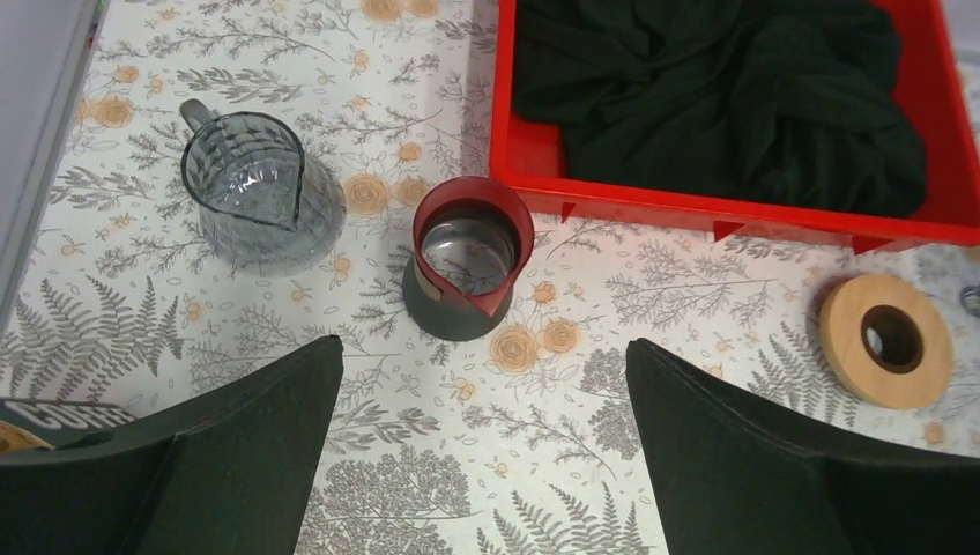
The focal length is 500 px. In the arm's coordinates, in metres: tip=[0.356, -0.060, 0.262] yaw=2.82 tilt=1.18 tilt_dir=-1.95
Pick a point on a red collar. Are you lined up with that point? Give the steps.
Red collar: at (468, 272)
Spot straight below the gripper: (443, 403)
Error right in the picture ≈ 0.018 m
Error up in the picture ≈ 0.108 m
Picture right, in the arm's axes = (cos(yaw), sin(yaw)) = (cos(2.82), sin(2.82)) = (-0.949, 0.316)
Picture up, in the arm's axes = (-sin(yaw), cos(yaw)) = (-0.316, -0.949)
Move = error right × picture right + error up × picture up = 0.018 × (-0.949, 0.316) + 0.108 × (-0.316, -0.949) = (-0.051, -0.097) m
Target = tip + move = (0.356, -0.060) + (-0.051, -0.097) = (0.305, -0.157) m
Distance to move = √((-0.051)² + (-0.097)²) = 0.110 m
Lined up (within 0.02 m)? 0.110 ≥ 0.02, so no
